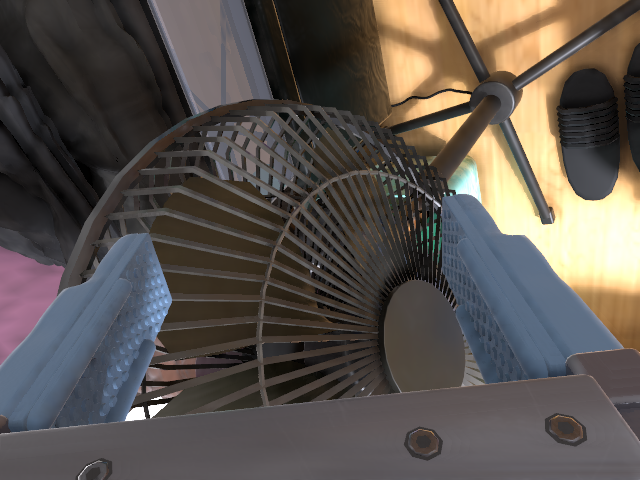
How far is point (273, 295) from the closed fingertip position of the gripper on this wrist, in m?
0.171

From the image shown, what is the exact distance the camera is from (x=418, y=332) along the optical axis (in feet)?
1.018

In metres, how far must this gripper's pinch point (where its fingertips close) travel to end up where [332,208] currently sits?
0.150

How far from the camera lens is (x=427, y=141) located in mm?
1126

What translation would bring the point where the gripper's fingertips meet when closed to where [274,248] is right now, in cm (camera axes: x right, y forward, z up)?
(-1.9, 10.9, -0.1)

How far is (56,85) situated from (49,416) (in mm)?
581

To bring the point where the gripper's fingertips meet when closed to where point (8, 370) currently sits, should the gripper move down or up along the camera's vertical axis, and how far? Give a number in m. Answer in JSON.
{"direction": "down", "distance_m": 0.024}

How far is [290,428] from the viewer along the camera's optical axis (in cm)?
6.2

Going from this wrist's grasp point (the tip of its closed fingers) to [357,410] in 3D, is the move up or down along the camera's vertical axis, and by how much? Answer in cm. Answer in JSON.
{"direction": "down", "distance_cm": 2.0}

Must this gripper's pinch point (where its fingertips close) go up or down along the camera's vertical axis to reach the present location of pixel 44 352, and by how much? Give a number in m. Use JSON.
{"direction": "down", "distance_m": 0.021}

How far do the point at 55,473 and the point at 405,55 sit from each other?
3.601 feet

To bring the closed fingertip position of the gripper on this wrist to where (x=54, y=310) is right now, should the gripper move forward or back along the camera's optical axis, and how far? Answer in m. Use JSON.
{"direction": "back", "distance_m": 0.040}

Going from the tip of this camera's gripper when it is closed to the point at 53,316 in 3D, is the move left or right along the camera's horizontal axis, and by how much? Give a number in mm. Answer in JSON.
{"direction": "left", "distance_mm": 58}

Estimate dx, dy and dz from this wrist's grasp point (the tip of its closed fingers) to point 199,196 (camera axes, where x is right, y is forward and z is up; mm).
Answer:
(-61, 104, 28)

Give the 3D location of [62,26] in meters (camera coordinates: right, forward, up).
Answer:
(-0.305, 0.540, 0.253)

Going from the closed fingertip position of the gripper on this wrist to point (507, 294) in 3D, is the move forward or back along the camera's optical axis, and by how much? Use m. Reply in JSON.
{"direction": "back", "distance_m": 0.056}

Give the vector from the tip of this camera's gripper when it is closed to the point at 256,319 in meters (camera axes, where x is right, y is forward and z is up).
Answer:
(-0.027, 0.090, -0.039)

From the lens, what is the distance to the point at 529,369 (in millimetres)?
82

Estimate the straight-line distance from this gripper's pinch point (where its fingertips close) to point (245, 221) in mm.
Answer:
195

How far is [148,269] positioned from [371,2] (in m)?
1.003
